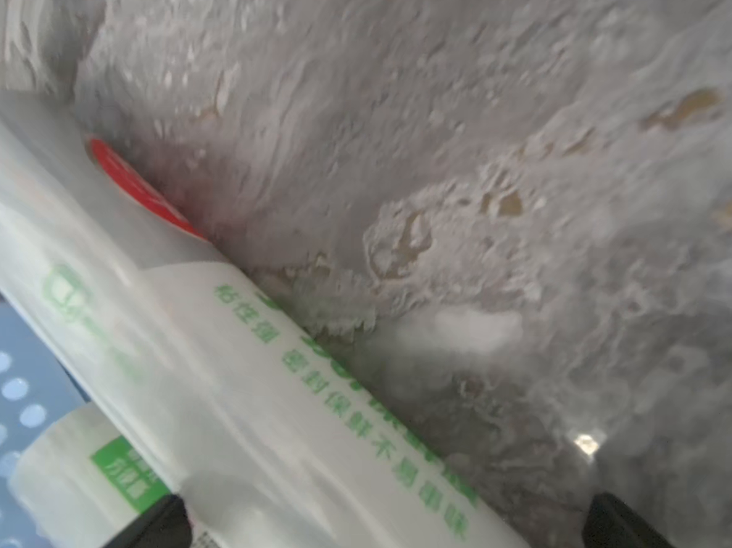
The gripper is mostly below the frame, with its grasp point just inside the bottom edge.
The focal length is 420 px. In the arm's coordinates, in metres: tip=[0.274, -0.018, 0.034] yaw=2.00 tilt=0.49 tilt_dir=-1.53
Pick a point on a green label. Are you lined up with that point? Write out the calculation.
Green label: at (120, 463)
Where the gripper would land: (397, 523)
Error right in the image: about -0.079 m
Error up in the image: about -0.002 m
Image right, in the arm's axes = (cos(yaw), sin(yaw)) = (cos(2.00), sin(2.00)) = (-0.416, 0.909)
Image up, in the arm's axes = (-sin(yaw), cos(yaw)) = (-0.909, -0.416)
Move = error right * image right + error up * image up = -0.079 * (-0.416, 0.909) + (-0.002) * (-0.909, -0.416) = (0.035, -0.071) m
Target = tip + move = (0.274, -0.018) + (0.035, -0.071) = (0.309, -0.089) m
Distance to move = sqrt(0.035^2 + (-0.071)^2) = 0.079 m
Lined up (within 0.02 m)? 0.079 >= 0.02, so no
